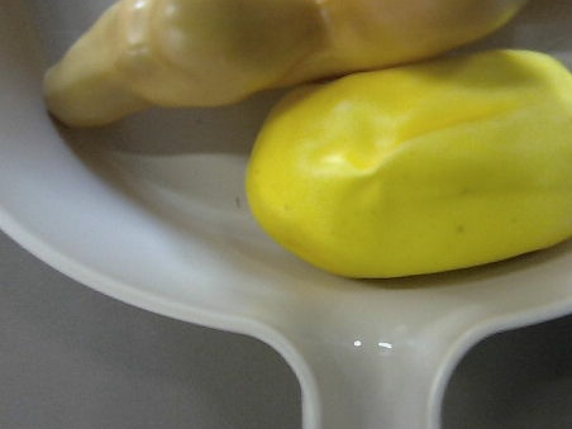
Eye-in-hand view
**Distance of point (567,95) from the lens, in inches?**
Looks like 5.4 in.

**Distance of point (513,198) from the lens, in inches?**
Looks like 5.2 in.

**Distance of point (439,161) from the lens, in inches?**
Looks like 5.1 in.

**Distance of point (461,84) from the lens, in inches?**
Looks like 5.3 in.

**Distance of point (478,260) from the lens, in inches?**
Looks like 5.5 in.

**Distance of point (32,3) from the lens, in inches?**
Looks like 7.2 in.

